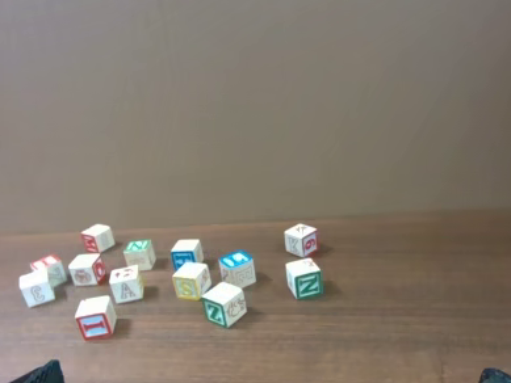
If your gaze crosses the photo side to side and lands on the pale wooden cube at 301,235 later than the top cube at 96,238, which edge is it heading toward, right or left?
Right.
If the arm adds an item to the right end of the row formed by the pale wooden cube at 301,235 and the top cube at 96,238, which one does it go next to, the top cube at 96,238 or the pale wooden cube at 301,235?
The pale wooden cube.
